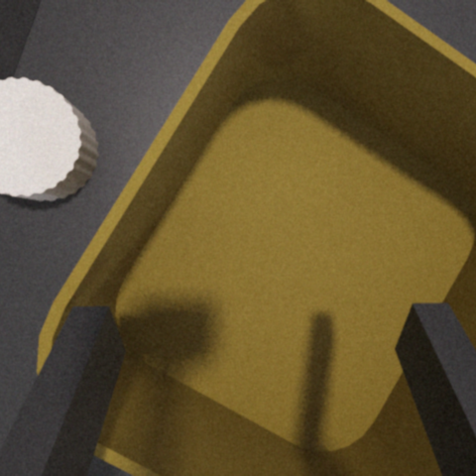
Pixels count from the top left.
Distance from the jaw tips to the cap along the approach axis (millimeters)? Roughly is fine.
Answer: Close to 90 millimetres.
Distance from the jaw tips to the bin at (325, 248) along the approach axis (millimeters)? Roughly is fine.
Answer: Close to 87 millimetres.
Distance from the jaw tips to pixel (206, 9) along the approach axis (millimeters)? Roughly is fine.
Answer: Close to 166 millimetres.
